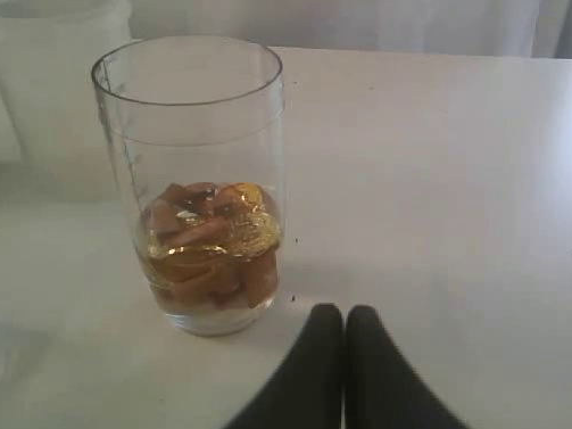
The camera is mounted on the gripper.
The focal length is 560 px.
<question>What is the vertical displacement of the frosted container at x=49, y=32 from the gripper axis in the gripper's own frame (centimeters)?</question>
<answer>Up by 5.6 centimetres.</answer>
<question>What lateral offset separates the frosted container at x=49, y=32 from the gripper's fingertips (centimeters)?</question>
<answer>Left by 18.0 centimetres.</answer>
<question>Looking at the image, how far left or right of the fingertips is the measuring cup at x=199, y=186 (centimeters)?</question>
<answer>Left by 6.5 centimetres.</answer>
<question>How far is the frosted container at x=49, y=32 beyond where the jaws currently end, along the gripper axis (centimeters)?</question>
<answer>27.6 centimetres.</answer>
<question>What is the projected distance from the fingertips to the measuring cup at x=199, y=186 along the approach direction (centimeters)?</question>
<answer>15.2 centimetres.</answer>
